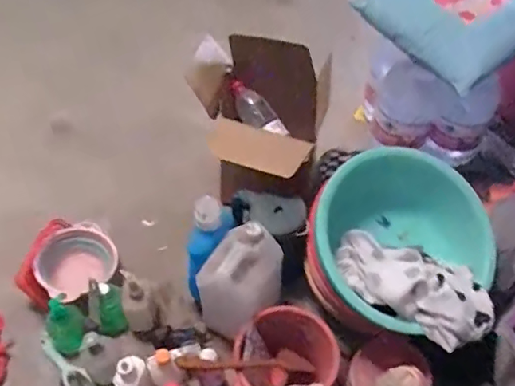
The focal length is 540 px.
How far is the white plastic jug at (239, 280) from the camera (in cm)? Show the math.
Opposite edges: (202, 317), (282, 250)
Real size ≈ 22.3 cm
Size in pixels = √((282 - 202)² + (317 - 250)²) = 104 px
Distance = focal length · real size / size in pixels = 540 · 22.3 / 104 = 115.8 cm
